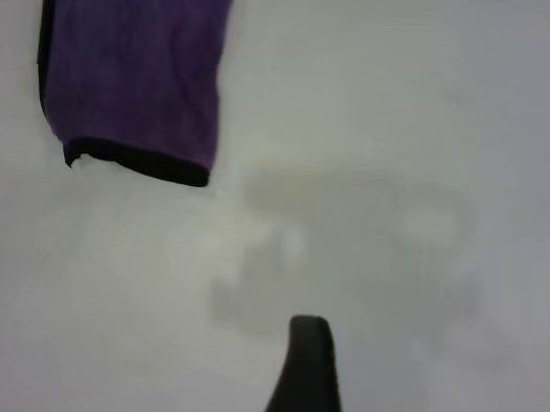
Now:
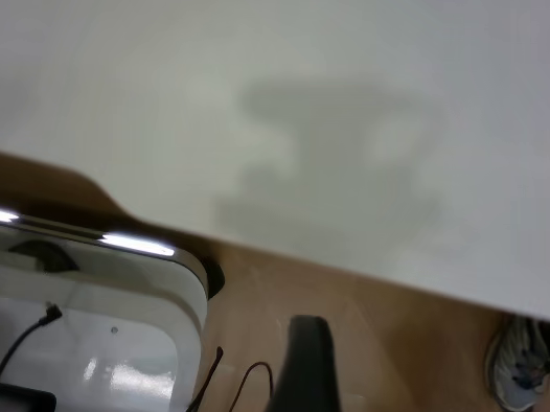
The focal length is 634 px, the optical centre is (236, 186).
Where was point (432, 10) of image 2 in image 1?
[409, 331]
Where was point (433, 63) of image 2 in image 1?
[418, 391]
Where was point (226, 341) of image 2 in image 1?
out of view
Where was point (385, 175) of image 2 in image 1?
out of view
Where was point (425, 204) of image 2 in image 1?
out of view
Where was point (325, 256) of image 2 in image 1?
out of view
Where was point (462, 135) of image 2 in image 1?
out of view
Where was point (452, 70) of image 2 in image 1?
[441, 399]
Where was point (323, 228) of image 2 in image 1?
out of view
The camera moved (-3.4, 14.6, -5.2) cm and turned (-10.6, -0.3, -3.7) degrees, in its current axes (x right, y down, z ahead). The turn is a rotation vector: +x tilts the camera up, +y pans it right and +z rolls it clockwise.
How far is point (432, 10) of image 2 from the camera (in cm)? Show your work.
Same point in image 1: (409, 331)
Lens distortion: small
Without the rotation = (409, 331) rotated by (10.6, 0.3, 3.7) degrees = (402, 222)
Parallax in y = 222 − 10 = 212 px
Pixels from centre = 222 − 186 = 36 px
Depth = (focal length × move down − pixels from centre × move ahead) / parallax = (634 × 14.6 − 36 × (-5.2)) / 212 = (9256.4 − (-187.2)) / 212 = 9443.6 / 212 = 44.5 cm
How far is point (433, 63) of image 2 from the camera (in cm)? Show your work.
Same point in image 1: (418, 391)
Lens distortion: small
Without the rotation = (418, 391) rotated by (10.6, 0.3, 3.7) degrees = (404, 278)
Parallax in y = 278 − 63 = 215 px
Pixels from centre = 278 − 186 = 92 px
Depth = (focal length × move down − pixels from centre × move ahead) / parallax = (634 × 14.6 − 92 × (-5.2)) / 215 = (9256.4 − (-478.4)) / 215 = 9734.8 / 215 = 45.3 cm
